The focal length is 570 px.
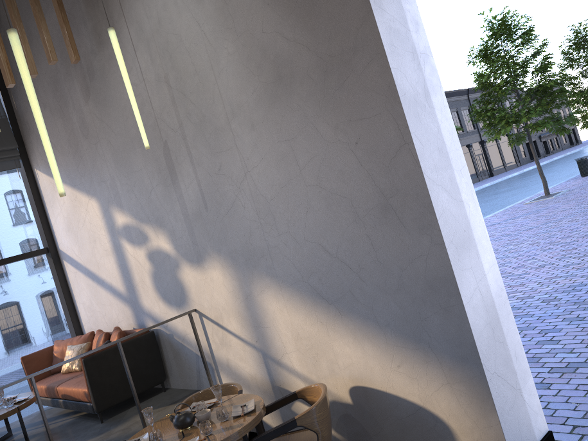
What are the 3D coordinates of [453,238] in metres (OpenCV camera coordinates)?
(0.97, 0.11, 3.48)

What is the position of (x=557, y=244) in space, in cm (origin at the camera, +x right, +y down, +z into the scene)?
(504, 46, 1091)

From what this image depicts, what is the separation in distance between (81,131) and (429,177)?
4.61 metres

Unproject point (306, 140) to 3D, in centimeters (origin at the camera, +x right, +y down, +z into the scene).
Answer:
(9, -57, 403)

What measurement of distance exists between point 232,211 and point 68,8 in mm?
3188

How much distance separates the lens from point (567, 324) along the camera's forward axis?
6.29 metres

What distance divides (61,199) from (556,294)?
666 centimetres

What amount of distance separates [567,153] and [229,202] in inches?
2056

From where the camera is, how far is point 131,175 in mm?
5971

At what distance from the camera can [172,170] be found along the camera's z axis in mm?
5374

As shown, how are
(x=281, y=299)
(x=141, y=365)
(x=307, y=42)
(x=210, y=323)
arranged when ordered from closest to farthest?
(x=307, y=42)
(x=281, y=299)
(x=210, y=323)
(x=141, y=365)

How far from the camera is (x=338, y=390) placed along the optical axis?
4402 mm

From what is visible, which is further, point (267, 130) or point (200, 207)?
point (200, 207)

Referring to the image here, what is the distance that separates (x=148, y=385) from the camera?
6.20 metres

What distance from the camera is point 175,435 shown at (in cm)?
405

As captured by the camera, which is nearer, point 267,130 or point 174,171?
point 267,130

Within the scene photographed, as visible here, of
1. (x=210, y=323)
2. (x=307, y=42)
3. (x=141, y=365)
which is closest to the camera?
(x=307, y=42)

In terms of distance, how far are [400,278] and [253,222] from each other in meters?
1.45

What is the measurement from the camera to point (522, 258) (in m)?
10.7

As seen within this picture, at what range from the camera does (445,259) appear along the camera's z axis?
3.43 meters

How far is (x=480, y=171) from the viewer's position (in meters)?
48.6

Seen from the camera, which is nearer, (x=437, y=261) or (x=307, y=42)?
(x=437, y=261)

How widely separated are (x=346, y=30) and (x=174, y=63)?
1969 mm
